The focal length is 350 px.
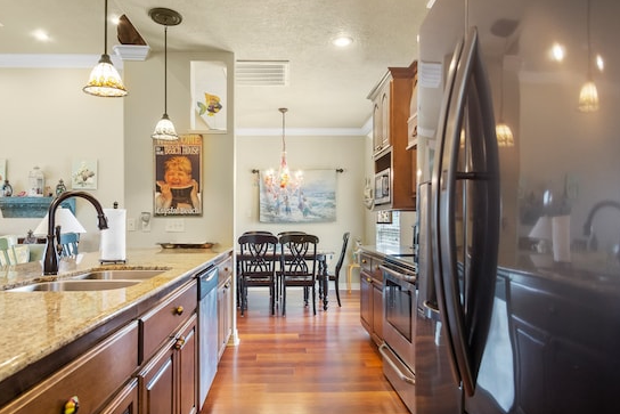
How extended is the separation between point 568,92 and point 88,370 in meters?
1.12

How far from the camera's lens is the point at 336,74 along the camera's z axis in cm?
383

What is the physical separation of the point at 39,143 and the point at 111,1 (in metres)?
2.30

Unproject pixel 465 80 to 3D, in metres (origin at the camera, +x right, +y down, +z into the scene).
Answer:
(0.37, -0.30, 0.85)

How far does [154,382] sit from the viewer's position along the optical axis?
118 cm

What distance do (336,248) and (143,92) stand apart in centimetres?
406

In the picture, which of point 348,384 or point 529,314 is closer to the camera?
point 529,314

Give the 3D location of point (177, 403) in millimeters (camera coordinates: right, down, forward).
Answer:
(-566, 834, 1439)

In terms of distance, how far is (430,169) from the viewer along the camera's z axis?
45.4 inches

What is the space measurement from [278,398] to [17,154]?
419cm

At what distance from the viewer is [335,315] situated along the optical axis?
14.0 ft

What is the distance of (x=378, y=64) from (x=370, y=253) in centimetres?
191

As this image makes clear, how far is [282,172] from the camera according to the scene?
530 centimetres

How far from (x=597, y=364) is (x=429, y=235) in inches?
20.6

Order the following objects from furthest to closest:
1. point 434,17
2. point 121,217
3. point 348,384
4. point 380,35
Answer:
point 380,35 → point 348,384 → point 121,217 → point 434,17

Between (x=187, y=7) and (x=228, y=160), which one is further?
(x=228, y=160)

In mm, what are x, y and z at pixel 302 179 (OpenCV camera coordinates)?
(-141, -481, 6163)

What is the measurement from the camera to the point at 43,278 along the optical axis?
1377mm

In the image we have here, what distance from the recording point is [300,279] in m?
4.45

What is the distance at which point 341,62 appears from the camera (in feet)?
11.5

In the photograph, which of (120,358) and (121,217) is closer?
(120,358)

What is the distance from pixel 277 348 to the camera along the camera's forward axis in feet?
10.2

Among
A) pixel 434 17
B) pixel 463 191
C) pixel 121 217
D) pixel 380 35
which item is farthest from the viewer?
pixel 380 35
